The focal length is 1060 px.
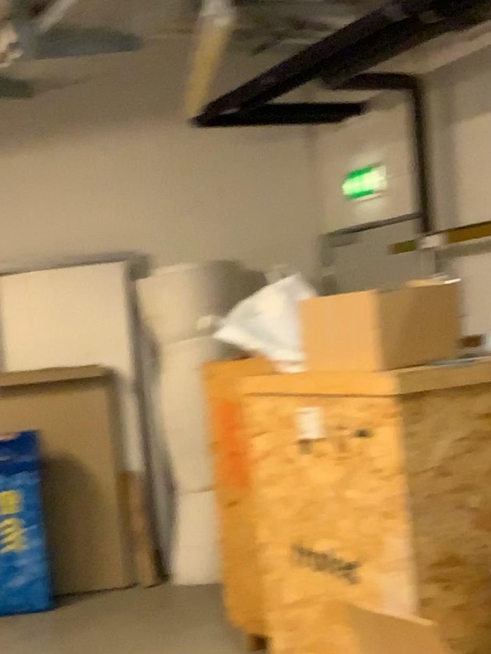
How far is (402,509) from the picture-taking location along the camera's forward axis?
126 inches

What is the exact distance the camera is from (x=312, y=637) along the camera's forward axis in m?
3.45

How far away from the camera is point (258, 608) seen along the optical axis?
397cm

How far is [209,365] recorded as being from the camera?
3918 mm

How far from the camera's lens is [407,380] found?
10.6 feet

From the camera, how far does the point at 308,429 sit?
11.3 feet

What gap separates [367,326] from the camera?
3.36 meters

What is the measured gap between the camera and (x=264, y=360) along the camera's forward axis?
371cm
